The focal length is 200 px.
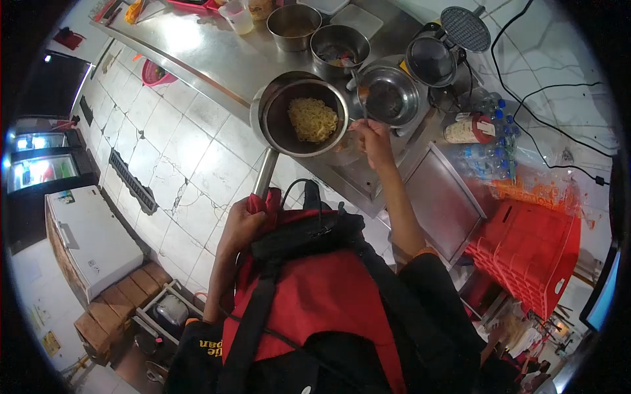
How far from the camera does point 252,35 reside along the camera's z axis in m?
0.51

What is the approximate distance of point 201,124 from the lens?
4.359 feet

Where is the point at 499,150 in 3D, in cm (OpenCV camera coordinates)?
(57.2, -15.7, 42.3)

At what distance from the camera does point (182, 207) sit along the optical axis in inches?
56.82

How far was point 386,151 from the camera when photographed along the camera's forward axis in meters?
0.38

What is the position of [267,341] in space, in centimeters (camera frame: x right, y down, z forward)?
(-5.5, 15.6, 18.0)

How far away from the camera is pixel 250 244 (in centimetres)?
36.9

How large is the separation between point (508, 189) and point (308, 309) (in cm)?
78.6

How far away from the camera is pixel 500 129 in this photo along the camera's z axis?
0.42m

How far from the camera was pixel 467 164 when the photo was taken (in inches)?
23.88

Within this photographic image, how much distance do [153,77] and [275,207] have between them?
1642 millimetres

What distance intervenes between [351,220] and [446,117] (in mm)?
541

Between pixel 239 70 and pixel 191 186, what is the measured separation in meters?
1.19

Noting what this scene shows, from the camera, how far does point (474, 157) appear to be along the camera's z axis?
54.0cm

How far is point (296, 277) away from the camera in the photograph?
0.937ft

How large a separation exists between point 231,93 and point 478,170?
91.6 centimetres

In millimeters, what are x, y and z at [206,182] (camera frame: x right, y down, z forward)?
(-856, -146, 1404)

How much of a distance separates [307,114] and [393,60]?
1.175 feet
